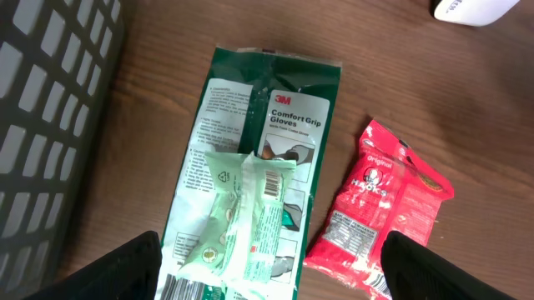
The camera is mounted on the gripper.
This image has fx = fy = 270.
The light green packet at 230,258 is on the left or the right of the end effector?
=> Left for the light green packet at 230,258.
Is the gripper to the left of the white barcode scanner at 476,12 in the image?
=> Yes.
How far is the white barcode scanner at 476,12 displaced vertically from the end effector's aim, in the end effector frame? I need it in m.
=> I'd say 0.08 m up.
how far do the fingers have to go forward to get to the light green packet at 230,258
I need it in m.
=> 0.09 m or so.
Where is the light green packet at 230,258 vertically relative to where my hand is pointing, in the wrist camera image? I need it in m.
=> A correction of 0.10 m down.
How far forward of the tool tip is the white barcode scanner at 476,12, along the tool axis? I need it in m.
=> Roughly 0.31 m.
